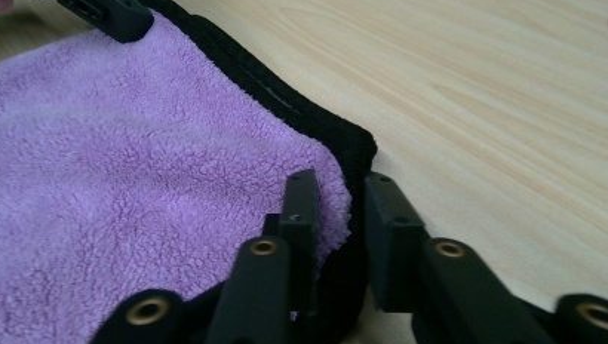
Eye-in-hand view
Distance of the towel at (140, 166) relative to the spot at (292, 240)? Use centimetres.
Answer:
6.4 centimetres
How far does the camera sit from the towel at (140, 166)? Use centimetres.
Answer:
10.6 centimetres
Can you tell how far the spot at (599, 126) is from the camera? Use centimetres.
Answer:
12.5 centimetres
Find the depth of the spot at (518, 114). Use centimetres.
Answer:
13.2 centimetres
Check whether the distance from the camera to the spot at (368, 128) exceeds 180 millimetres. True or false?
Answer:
false
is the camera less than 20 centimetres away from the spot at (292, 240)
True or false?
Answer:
true
